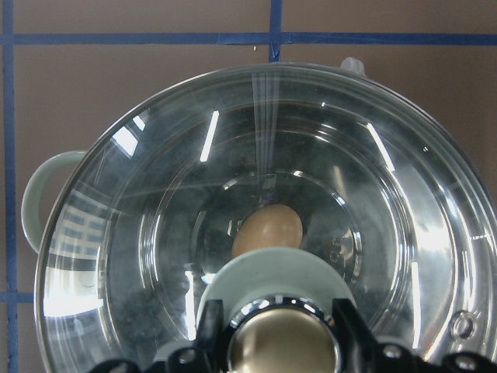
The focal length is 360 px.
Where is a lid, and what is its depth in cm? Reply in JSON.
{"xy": [314, 140], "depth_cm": 24.7}
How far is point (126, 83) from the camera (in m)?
0.321
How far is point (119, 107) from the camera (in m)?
0.322
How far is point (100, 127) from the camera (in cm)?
32.4
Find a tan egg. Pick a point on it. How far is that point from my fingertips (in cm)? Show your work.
Where the fingertips would meet: pixel (277, 319), depth ≈ 16.0 cm
Tan egg: pixel (275, 225), depth ≈ 28.2 cm
Forward = object depth - fingertip depth = 28.2 - 16.0 = 12.2 cm
Right of the fingertips ≈ 0.7 cm
Down from the fingertips ≈ -2.7 cm
Straight-line distance = √(forward² + right² + down²) = √(12.2² + 0.7² + (-2.7)²) = 12.5 cm
